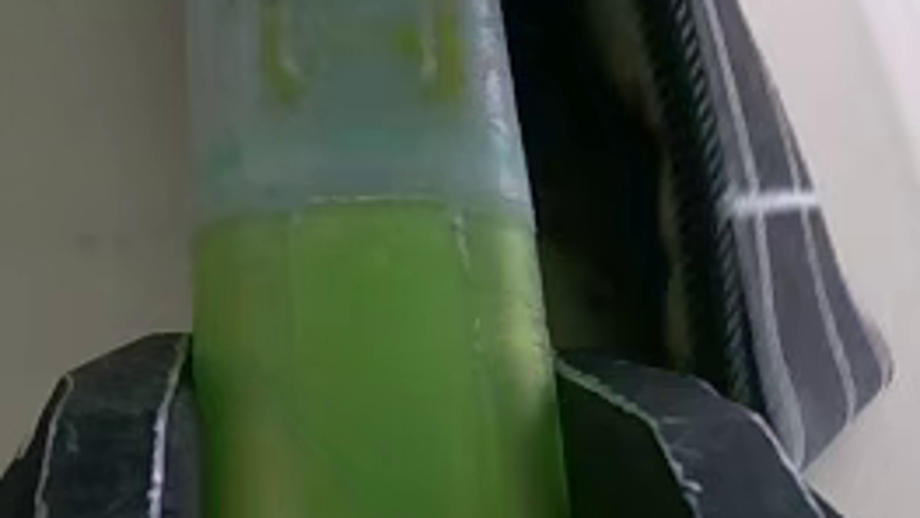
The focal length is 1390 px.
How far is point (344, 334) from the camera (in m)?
0.092
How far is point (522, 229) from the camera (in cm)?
9.7
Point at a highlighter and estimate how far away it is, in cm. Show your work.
Location: (369, 131)
Edge pixels: (193, 137), (514, 120)
Size in the image = sqrt((514 - 193)**2 + (137 - 120)**2) = 321 px
Real size ~ 2.4 cm
Depth = focal length * real size / size in the image = 1390 * 2.4 / 321 = 10.4 cm
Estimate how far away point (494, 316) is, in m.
0.093
